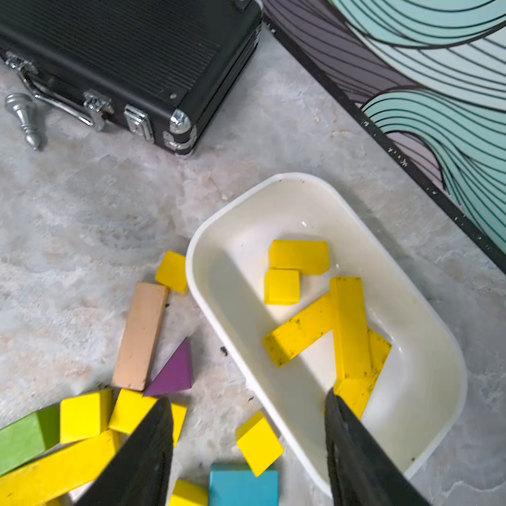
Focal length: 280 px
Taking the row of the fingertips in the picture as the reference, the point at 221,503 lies below it.
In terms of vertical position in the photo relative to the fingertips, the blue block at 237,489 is further down.
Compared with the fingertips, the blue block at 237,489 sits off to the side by 0.6 cm left.
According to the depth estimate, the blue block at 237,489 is 24.2 cm from the camera.
